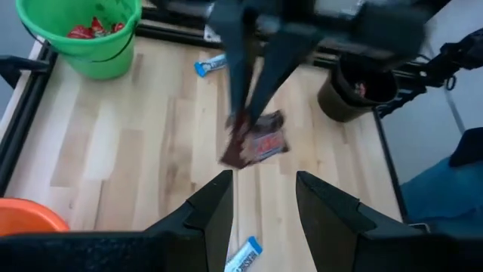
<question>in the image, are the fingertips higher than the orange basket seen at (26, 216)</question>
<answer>Yes.</answer>
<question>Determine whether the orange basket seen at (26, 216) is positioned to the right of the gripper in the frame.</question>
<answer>No</answer>
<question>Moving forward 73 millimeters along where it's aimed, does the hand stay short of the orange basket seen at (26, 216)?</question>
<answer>Yes</answer>
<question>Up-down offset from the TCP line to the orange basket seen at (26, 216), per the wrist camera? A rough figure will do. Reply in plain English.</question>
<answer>You need 117 millimeters down.</answer>
